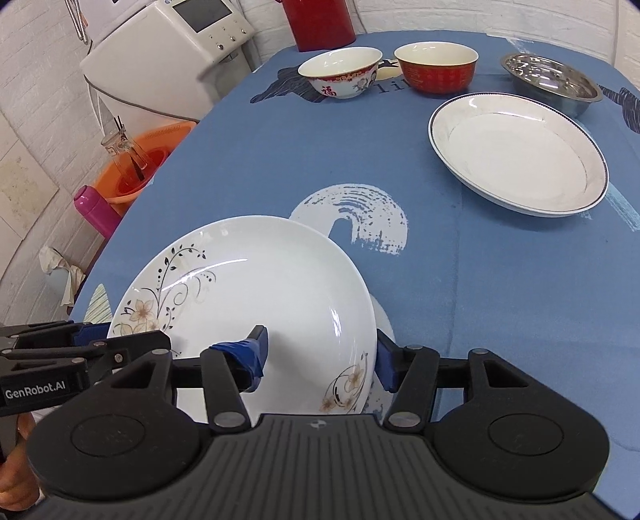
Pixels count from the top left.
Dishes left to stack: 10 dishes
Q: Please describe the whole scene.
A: A black two-armed gripper labelled GenRobot.AI is at a table with a blue cloth, near a large white plate with a floral pattern. Other dishes, including bowls and a dark-rimmed plate, sit farther back. White brick walls, a white appliance and an orange container are visible around the table.
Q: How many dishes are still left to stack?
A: There are 10 dishes left to stack.
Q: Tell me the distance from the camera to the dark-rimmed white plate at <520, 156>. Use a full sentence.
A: From where the picture was taken, the dark-rimmed white plate at <520, 156> is about 0.220 m away.
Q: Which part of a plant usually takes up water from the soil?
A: The roots
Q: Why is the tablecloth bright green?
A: It isn't green; it's blue.
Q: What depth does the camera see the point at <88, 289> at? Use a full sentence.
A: Looking through the camera, the point at <88, 289> is about 0.302 m away.
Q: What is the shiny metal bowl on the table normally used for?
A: It is normally used for holding, mixing or serving food.
